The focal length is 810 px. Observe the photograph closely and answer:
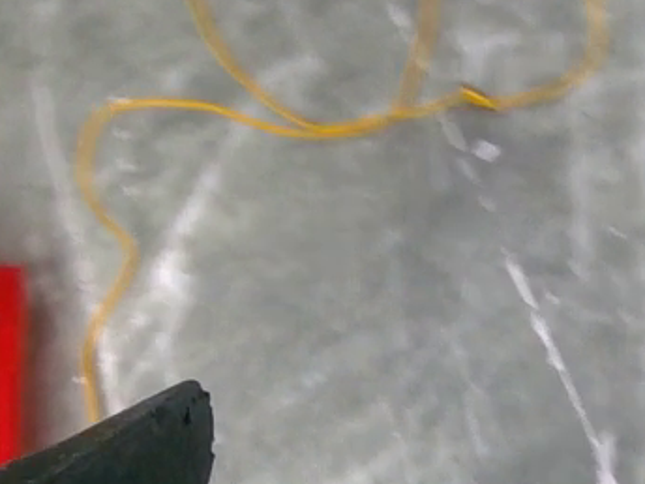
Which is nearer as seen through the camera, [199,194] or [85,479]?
[85,479]

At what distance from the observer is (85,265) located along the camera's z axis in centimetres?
29.6

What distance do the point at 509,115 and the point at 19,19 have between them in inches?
6.60

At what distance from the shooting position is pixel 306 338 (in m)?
0.30

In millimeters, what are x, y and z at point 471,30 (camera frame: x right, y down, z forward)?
(55, -77, 298)

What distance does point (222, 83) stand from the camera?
0.30 metres

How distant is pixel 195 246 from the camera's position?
0.30 meters

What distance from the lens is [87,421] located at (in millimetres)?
297

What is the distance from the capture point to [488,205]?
0.983ft

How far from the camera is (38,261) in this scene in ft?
0.97

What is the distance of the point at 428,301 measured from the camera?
0.983ft

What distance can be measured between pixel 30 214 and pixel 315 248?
94 millimetres

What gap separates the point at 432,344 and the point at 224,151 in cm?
10.1

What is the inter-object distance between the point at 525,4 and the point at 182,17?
0.398ft

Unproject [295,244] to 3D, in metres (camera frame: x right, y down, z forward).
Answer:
(-0.008, 0.001, 0.298)

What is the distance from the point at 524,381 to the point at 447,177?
0.08 metres

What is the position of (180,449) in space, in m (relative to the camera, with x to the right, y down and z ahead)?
(-0.023, 0.034, 0.137)

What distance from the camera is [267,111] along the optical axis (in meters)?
0.30

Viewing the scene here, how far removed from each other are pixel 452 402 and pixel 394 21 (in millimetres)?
141

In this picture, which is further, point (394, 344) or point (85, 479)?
point (394, 344)
